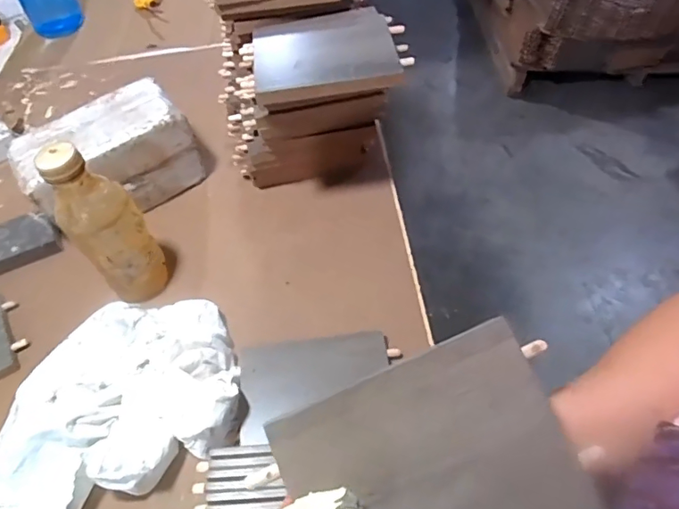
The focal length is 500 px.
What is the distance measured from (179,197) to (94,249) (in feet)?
0.66

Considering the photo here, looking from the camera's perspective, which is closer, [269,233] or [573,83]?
[269,233]

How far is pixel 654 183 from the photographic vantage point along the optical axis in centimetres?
183.4

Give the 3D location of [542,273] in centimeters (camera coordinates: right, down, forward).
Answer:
(63.4, 5.5, 159.6)

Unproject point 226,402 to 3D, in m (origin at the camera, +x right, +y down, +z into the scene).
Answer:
(-0.105, 0.135, 0.459)

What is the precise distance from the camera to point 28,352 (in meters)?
0.57

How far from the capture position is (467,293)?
1.53 m

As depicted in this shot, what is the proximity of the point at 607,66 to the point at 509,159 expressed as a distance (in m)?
0.63

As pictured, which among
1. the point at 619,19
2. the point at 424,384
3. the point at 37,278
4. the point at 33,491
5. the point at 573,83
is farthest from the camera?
the point at 573,83

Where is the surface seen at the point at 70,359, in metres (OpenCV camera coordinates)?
(-0.293, 0.113, 0.534)

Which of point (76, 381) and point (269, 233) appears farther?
point (269, 233)

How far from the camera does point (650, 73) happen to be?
214.6 cm

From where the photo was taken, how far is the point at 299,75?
19.93 inches

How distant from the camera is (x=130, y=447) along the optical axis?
1.518 ft

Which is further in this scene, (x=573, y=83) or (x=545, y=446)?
(x=573, y=83)

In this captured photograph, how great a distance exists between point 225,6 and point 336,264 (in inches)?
13.48

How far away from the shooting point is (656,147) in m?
1.97

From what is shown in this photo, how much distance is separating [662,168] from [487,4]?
116.6cm

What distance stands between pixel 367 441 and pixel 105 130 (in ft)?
1.67

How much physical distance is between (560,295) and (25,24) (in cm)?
157.5

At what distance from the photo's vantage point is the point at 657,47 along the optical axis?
2.01 meters

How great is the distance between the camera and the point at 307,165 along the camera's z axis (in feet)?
2.17

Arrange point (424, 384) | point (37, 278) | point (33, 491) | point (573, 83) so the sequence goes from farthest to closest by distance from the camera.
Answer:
point (573, 83), point (37, 278), point (33, 491), point (424, 384)
